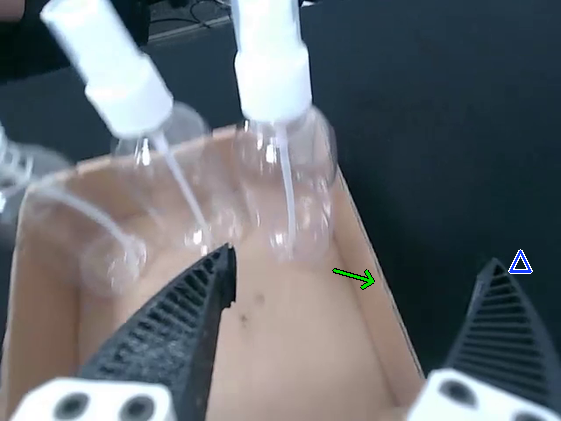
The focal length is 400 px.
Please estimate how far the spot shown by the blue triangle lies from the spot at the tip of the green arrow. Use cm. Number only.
9.2
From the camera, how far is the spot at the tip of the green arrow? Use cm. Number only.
17.9
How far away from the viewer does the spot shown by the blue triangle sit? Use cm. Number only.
21.2
